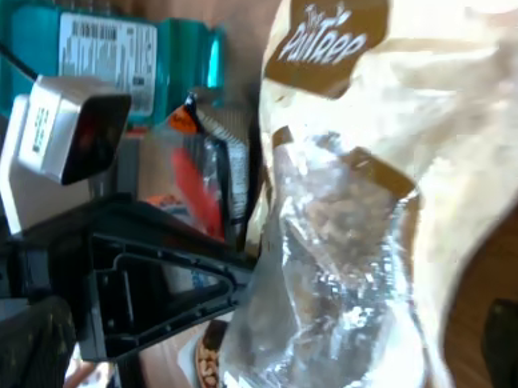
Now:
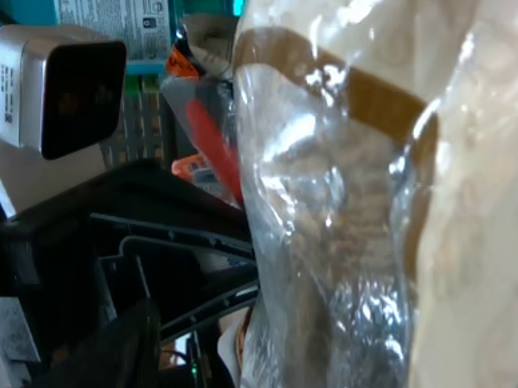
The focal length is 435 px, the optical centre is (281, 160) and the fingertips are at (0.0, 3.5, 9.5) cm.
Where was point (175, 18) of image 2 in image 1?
[161, 79]
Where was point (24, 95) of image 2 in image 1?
[55, 131]
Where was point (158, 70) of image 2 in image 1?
[138, 119]
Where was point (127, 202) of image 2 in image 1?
[122, 225]
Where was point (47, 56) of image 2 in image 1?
[82, 103]
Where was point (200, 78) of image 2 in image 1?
[197, 133]
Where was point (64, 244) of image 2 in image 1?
[75, 256]
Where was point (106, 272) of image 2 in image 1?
[98, 283]
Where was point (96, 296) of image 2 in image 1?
[87, 303]
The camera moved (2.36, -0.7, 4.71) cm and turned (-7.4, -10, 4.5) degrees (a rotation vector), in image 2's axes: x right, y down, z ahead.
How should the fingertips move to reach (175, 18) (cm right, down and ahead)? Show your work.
Same point in image 1: (161, 79)
Lens distortion: small
Without the rotation = (161, 79) rotated by (7.4, 10, -4.5) degrees = (229, 30)
Shift in x = 229 − 175 = 54 px
Pixels from centre = 229 − 281 = -52 px
Depth = (focal length × move right − pixels from centre × move ahead) ÷ shift = (435 × 2.36 − (-52) × 4.71) ÷ 54 = (1026.6 − (-244.92)) ÷ 54 = 1271.52 ÷ 54 = 23.5 cm
Right of the camera = (x − centre x) × depth ÷ focal length = (175 − 281) × 23.5 ÷ 435 = -5.7 cm
Down from the camera = (y − centre y) × depth ÷ focal length = (18 − 160) × 23.5 ÷ 435 = -7.7 cm
Offset = (right, down, depth) − fingertips = (-5.7, -7.7, 23.5) − (0.0, 3.5, 9.5) = (-5.7, -11.2, 14.0) cm
If I closed now, would that point be between the fingertips? no
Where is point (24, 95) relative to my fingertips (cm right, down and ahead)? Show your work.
Same point in image 1: (55, 131)
Lens distortion: small
Without the rotation = (55, 131) rotated by (7.4, 10, -4.5) degrees = (138, 92)
Shift in x = 138 − 24 = 114 px
Pixels from centre = 138 − 281 = -143 px
Depth = (focal length × move right − pixels from centre × move ahead) ÷ shift = (435 × 2.36 − (-143) × 4.71) ÷ 114 = (1026.6 − (-673.53)) ÷ 114 = 1700.13 ÷ 114 = 14.9 cm
Right of the camera = (x − centre x) × depth ÷ focal length = (24 − 281) × 14.9 ÷ 435 = -8.8 cm
Down from the camera = (y − centre y) × depth ÷ focal length = (95 − 160) × 14.9 ÷ 435 = -2.2 cm
Offset = (right, down, depth) − fingertips = (-8.8, -2.2, 14.9) − (0.0, 3.5, 9.5) = (-8.8, -5.7, 5.4) cm
If I closed now, would that point be between the fingertips? no
